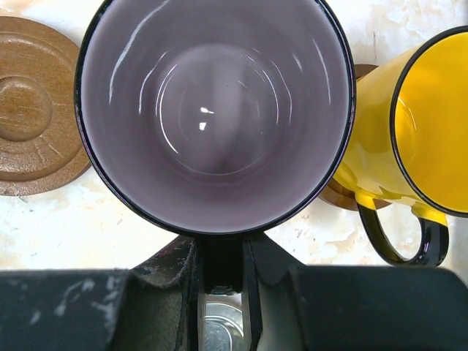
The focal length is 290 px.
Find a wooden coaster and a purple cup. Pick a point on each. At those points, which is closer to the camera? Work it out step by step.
Wooden coaster: at (344, 199), depth ≈ 21.3 cm
Purple cup: at (216, 110), depth ≈ 12.6 cm
Compare the depths: 12.6 < 21.3
Closer: purple cup
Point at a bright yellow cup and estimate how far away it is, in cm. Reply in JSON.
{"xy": [417, 139], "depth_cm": 21.0}
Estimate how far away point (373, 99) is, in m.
0.14
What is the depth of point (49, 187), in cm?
18.2
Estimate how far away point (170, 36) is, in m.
0.11
